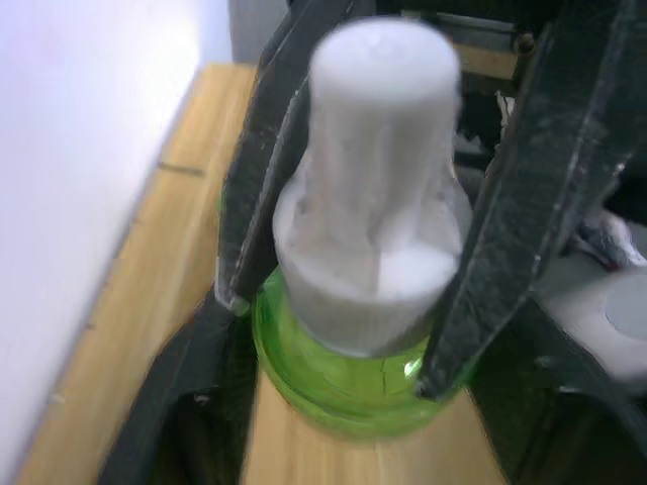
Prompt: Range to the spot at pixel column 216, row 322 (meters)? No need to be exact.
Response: The depth is 0.07m.

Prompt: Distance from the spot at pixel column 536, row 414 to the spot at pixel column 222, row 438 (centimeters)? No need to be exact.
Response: Just about 5cm.

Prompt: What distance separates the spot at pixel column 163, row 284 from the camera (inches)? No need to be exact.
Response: It's roughly 12in from the lens.

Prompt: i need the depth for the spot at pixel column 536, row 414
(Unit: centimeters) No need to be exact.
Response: Estimated at 6cm.

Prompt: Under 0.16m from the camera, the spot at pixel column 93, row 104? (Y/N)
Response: N

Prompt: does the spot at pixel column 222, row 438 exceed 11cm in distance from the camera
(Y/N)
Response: N

